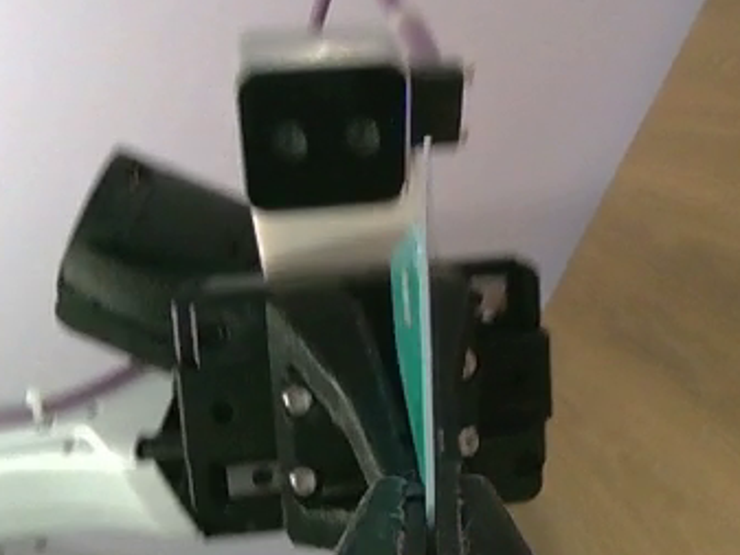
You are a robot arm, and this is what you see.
For this image, determine the depth of point 334,73. Give it in mm. 201
Point 95,277 closer than 200 mm to the lens? True or false? false
Tell me the distance from the viewpoint to point 244,371. Give it in mm. 226
Quick one: point 209,523 nearer the lens than point 203,25? True or false? true
